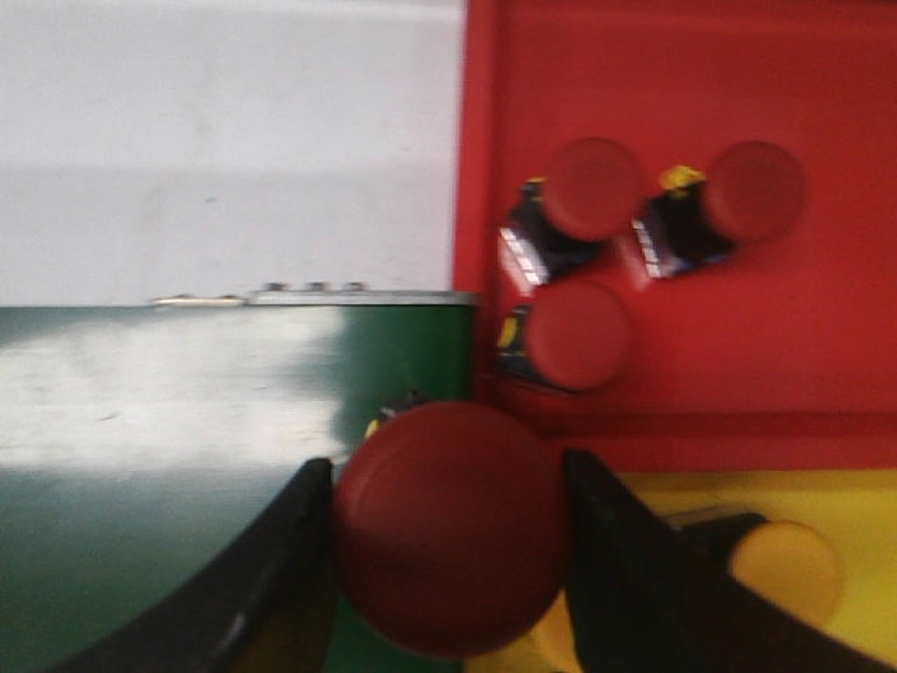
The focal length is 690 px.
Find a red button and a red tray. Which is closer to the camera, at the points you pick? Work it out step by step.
Red button: pixel (593, 192), depth ≈ 24.5 cm
Red tray: pixel (761, 368), depth ≈ 31.5 cm
Compare the depths: 24.5 < 31.5
Closer: red button
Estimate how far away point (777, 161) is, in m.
0.251
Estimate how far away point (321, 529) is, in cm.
9.7
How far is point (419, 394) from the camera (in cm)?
23.6
